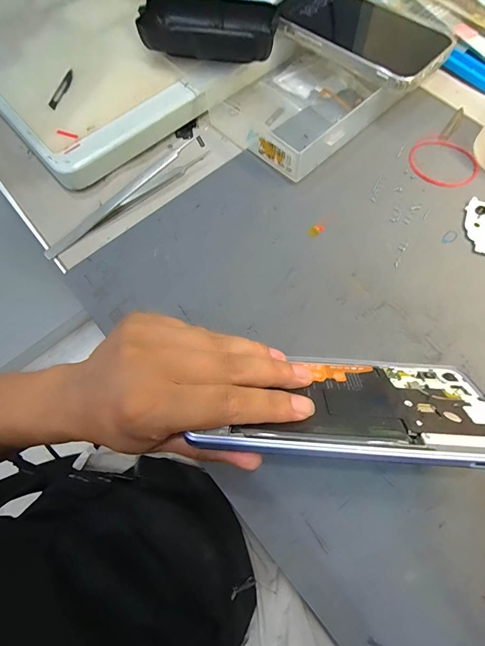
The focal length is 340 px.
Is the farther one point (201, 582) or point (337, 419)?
point (201, 582)

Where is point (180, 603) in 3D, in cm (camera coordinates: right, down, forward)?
(-6.1, 27.4, 33.0)

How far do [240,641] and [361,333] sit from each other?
39.6 cm

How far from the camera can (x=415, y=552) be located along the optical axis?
184 millimetres

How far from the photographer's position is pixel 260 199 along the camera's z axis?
0.266 metres

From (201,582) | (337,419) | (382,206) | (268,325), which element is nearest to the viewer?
(337,419)

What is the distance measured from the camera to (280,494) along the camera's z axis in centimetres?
19.5

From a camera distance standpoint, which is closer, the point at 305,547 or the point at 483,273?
the point at 305,547

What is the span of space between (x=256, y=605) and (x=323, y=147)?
50.2 cm

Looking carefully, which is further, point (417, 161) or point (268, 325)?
point (417, 161)

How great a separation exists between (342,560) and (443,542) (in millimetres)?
56

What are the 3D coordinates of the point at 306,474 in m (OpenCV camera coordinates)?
(0.037, 0.088, 0.196)

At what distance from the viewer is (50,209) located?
0.929 feet

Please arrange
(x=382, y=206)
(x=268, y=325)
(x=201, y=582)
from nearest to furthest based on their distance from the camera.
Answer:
(x=268, y=325), (x=382, y=206), (x=201, y=582)

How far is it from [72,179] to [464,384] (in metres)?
0.311

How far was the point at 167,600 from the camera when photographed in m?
0.324

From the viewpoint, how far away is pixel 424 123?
29.0 centimetres

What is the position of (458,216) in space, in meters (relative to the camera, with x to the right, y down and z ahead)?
(0.163, -0.081, 0.255)

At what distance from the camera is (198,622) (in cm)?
33.2

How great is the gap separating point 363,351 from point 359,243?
8.4 cm

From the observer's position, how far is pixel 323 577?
18.0 centimetres

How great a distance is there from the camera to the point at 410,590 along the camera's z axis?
0.584 ft

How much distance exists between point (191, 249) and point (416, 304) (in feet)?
0.540
